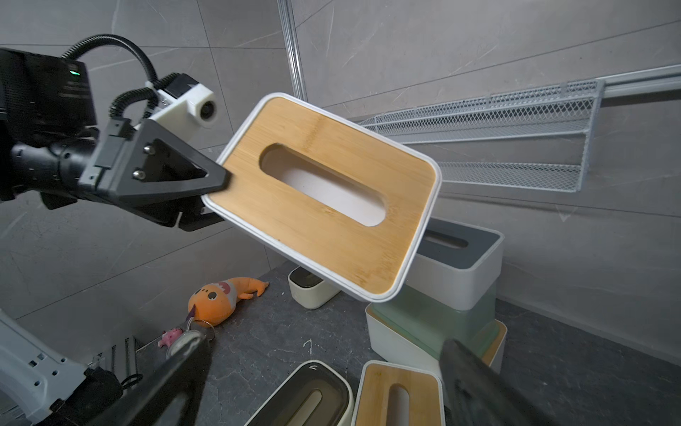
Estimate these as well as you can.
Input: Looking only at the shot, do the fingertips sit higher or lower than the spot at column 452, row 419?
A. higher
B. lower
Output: A. higher
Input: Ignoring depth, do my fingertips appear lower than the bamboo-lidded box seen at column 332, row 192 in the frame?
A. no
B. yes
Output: B. yes
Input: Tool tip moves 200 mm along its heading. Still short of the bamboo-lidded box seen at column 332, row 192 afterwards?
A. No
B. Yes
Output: A. No
